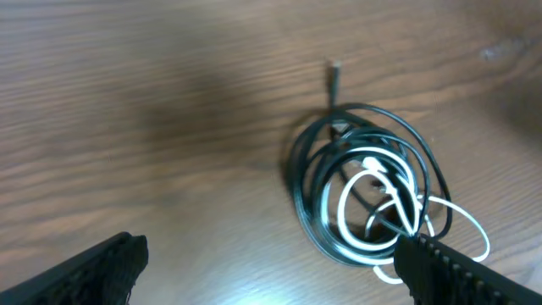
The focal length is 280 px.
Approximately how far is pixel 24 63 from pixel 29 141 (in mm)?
69

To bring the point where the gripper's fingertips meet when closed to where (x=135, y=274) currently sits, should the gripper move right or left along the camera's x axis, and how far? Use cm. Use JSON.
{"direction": "left", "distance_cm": 4.8}

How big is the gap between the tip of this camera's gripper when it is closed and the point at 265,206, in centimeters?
14.5

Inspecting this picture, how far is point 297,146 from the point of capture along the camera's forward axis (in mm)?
257

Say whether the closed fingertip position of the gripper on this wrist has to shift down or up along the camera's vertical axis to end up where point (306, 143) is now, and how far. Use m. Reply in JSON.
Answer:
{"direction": "up", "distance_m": 0.042}

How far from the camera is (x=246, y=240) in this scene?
0.756ft

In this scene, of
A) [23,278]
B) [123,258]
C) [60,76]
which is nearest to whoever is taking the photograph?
[123,258]

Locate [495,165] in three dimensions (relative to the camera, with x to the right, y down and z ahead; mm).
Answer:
(240, 14, 294)

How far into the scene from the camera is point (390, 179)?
0.820 feet

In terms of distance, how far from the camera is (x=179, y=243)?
22.0 centimetres

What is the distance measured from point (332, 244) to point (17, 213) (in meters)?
0.24

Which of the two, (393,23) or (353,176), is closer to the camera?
(353,176)

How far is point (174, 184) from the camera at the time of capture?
23.0 centimetres

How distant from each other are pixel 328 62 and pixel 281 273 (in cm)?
20.8

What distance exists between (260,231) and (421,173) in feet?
0.56

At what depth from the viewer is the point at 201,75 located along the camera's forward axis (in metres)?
0.26

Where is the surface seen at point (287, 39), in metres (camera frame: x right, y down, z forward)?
(0.015, -0.116, 0.281)

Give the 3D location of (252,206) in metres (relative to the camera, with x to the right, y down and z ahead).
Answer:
(-0.018, 0.046, 0.238)

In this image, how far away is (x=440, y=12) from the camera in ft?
1.08

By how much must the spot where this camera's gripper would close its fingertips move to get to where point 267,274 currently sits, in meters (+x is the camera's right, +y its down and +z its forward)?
(-0.004, 0.067, 0.132)

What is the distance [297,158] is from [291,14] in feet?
0.51

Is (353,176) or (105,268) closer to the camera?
(105,268)

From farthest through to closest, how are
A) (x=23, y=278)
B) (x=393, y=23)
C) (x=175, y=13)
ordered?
(x=393, y=23)
(x=175, y=13)
(x=23, y=278)

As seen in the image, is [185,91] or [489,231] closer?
[185,91]

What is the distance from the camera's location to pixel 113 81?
23.9 cm

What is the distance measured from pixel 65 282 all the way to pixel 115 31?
9.94 inches

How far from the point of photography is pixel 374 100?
0.28m
